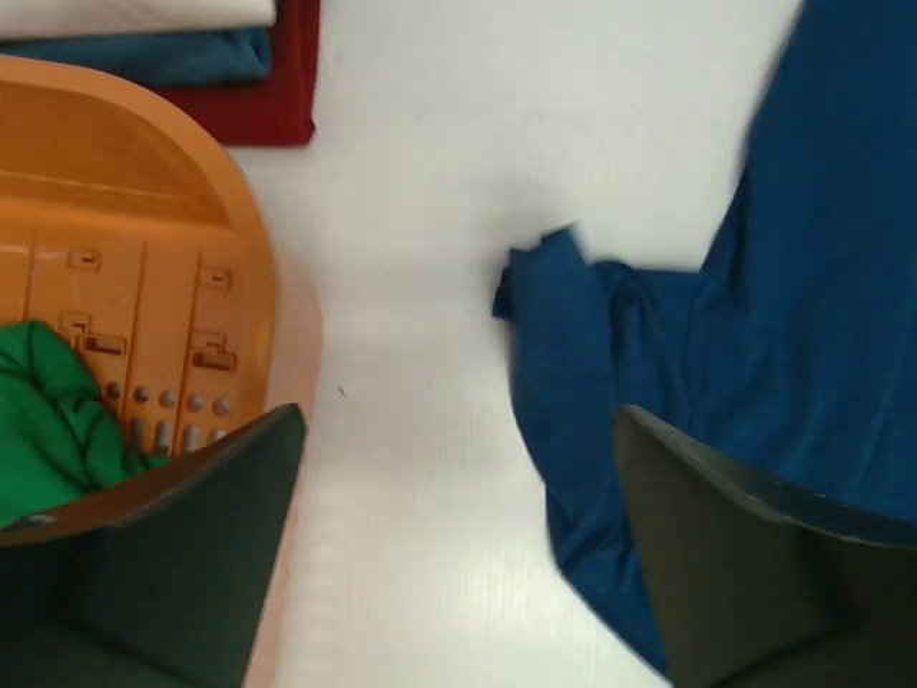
The navy cloth at (775, 351) lands on which side, left or right, if the image is flipped side-to-side?
A. right
B. left

B.

Suppose another picture is butted against this photo's right edge. Is the wrinkled blue cloth at (195, 58) nearer that shared border than the opposite edge?
A. yes
B. no

B.

